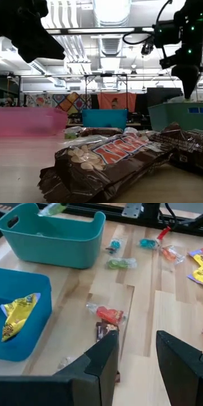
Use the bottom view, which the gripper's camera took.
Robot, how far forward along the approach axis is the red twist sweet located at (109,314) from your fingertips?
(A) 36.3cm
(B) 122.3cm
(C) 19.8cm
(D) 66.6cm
(C) 19.8cm
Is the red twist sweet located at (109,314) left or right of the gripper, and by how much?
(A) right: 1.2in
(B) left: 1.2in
(B) left: 1.2in
